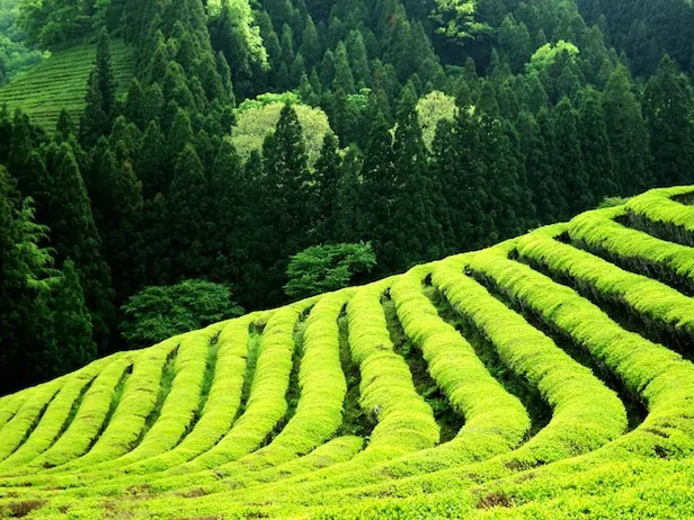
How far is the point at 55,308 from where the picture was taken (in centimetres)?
4291

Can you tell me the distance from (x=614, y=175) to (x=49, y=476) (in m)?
51.6

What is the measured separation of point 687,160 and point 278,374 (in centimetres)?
4826

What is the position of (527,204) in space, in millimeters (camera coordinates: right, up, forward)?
(12977, 4002, 57293)

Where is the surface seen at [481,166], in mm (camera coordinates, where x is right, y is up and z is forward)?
(9404, 6571, 55742)

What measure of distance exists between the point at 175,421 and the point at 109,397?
258 inches

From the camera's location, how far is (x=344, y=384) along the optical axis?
78.2 feet

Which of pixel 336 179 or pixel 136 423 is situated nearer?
pixel 136 423

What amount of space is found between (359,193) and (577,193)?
57.7ft

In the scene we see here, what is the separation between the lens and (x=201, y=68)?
73.7 meters

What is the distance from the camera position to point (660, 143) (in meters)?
63.5

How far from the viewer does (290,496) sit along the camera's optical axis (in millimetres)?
12792

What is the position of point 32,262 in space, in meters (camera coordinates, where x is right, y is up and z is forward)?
(-17.43, -0.16, 44.03)

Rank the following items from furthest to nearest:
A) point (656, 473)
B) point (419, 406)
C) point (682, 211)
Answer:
point (682, 211) → point (419, 406) → point (656, 473)

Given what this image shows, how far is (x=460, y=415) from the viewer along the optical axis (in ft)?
64.3

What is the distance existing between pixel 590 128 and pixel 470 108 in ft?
32.7

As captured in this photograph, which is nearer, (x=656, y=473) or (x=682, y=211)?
(x=656, y=473)

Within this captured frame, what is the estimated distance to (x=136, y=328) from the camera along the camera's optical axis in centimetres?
4721

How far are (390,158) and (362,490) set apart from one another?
141 feet

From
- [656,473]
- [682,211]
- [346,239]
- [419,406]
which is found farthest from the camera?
[346,239]

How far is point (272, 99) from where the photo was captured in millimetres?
74836

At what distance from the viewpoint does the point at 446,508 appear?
10211mm

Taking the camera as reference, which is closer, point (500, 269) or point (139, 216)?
point (500, 269)
